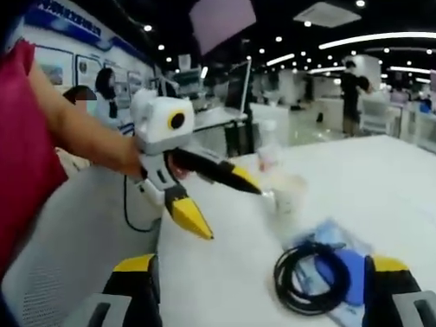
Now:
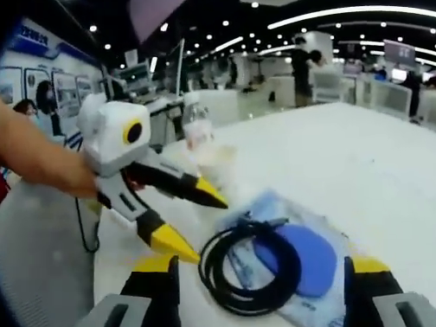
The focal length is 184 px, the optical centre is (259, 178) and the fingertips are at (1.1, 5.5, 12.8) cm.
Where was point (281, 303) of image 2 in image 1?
[332, 307]
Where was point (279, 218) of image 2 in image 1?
[339, 242]
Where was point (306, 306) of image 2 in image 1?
[350, 311]
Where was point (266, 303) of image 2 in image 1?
[321, 306]
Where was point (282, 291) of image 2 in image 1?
[333, 298]
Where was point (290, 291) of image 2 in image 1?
[340, 299]
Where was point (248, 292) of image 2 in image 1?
[307, 297]
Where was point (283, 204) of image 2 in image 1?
[339, 231]
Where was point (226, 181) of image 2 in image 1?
[295, 206]
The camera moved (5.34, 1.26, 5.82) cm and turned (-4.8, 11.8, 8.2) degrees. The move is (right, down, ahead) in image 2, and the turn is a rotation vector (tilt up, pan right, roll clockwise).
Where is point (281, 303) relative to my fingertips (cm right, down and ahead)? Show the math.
Same point in image 1: (332, 307)
Lens distortion: too large to triangulate
Depth ≈ 14.8 cm
Right of the camera ≈ 2.1 cm
Down from the camera ≈ 12.1 cm
Offset = (right, down, depth) - fingertips = (2.1, 12.1, 14.8) - (1.1, 5.5, 12.8) = (1.0, 6.6, 2.0) cm
Between the fingers? no
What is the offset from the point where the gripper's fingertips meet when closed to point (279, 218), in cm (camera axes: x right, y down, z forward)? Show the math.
Same point in image 1: (339, 242)
Lens distortion: too large to triangulate
Depth ≈ 22.5 cm
Right of the camera = (x - centre x) × depth / focal length = (279 - 259) × 22.5 / 184 = 2.4 cm
Down from the camera = (y - centre y) × depth / focal length = (218 - 178) × 22.5 / 184 = 4.9 cm
Offset = (right, down, depth) - fingertips = (2.4, 4.9, 22.5) - (1.1, 5.5, 12.8) = (1.3, -0.6, 9.7) cm
Between the fingers? no
